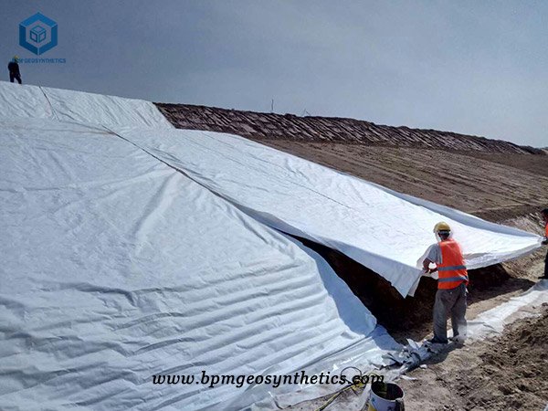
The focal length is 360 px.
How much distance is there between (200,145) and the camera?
6625 millimetres

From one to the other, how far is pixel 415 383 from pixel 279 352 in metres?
1.18

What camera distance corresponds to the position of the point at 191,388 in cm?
242

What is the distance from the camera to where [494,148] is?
24188 mm

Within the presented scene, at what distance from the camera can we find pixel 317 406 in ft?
8.63

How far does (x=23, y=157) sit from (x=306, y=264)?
3.48 metres

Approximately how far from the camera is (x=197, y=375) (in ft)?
8.15

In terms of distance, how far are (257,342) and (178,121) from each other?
9631mm

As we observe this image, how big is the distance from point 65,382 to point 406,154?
13357mm

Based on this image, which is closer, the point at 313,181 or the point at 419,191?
the point at 313,181

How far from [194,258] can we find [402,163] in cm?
993

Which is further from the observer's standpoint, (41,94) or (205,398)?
(41,94)

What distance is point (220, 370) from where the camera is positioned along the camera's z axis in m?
2.58

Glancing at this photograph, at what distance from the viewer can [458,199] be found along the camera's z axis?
8414mm

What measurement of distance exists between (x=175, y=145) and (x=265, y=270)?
3536 millimetres

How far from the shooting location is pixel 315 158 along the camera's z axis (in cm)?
986

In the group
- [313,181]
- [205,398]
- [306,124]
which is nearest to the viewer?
[205,398]

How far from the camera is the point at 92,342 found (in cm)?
229

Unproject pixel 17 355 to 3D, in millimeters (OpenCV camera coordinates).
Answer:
(-1465, 859, 2078)

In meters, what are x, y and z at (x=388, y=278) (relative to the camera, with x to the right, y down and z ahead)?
(1.17, 0.74, 3.71)

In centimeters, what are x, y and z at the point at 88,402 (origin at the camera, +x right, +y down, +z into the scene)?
(-108, 114, 211)

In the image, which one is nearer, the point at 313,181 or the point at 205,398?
the point at 205,398

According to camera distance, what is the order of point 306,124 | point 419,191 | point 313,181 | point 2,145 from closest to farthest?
point 2,145 < point 313,181 < point 419,191 < point 306,124
